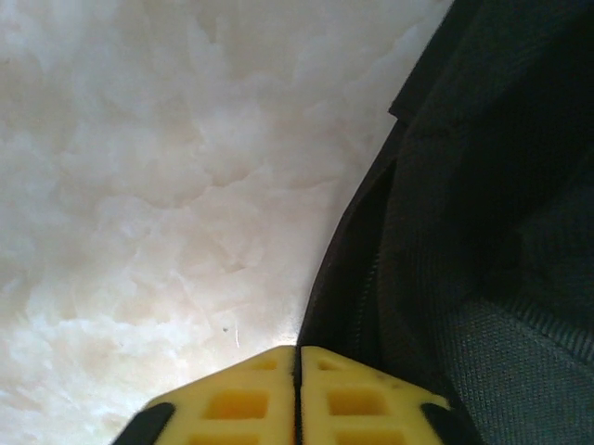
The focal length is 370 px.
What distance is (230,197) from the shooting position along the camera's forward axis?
0.179 metres

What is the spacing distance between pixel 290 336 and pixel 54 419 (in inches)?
6.99

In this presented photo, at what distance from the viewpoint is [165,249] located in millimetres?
192

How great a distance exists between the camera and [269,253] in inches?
7.27

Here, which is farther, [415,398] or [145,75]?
[145,75]

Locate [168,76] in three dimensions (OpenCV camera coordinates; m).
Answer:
(-0.059, -0.069, 0.166)

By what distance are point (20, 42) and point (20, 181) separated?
69 millimetres

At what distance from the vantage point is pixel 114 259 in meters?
0.198

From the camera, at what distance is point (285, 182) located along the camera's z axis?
17.3cm

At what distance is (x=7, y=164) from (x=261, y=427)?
0.207 metres

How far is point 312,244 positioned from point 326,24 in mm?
98

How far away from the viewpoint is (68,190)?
0.190 m

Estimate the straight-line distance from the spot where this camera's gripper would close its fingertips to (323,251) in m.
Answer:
0.091

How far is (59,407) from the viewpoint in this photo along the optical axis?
0.237 meters

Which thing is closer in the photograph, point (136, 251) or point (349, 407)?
point (349, 407)

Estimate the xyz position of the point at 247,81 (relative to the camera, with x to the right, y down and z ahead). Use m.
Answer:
(-0.022, -0.065, 0.162)

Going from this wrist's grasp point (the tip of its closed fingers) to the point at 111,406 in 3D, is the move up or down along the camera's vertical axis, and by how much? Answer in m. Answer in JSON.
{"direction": "down", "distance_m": 0.079}

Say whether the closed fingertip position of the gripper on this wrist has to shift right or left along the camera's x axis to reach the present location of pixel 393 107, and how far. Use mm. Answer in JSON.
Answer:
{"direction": "right", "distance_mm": 40}

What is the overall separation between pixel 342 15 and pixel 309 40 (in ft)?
0.054

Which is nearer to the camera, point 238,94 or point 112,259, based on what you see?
point 238,94

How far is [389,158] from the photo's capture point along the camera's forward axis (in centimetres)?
15.7

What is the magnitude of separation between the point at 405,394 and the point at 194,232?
14.3cm

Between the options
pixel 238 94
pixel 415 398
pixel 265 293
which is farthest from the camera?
pixel 265 293

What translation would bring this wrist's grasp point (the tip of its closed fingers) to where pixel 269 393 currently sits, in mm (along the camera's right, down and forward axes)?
(-6, -3, -23)

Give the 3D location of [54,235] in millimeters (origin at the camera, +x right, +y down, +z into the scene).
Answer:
(-134, 5, 199)

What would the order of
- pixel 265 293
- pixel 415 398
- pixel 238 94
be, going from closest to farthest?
pixel 415 398
pixel 238 94
pixel 265 293

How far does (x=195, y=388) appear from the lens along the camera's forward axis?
0.069 meters
